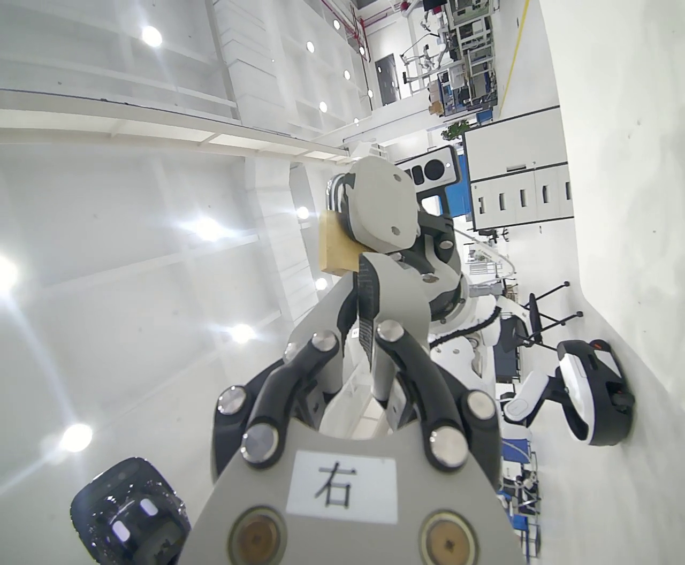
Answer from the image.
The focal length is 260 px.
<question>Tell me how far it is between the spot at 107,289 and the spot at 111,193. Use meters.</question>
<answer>1.265m</answer>
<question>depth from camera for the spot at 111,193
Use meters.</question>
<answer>3.176m</answer>
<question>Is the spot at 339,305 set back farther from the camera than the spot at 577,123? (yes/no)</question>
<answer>no</answer>
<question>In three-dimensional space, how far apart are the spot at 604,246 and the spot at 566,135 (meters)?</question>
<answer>0.194m</answer>
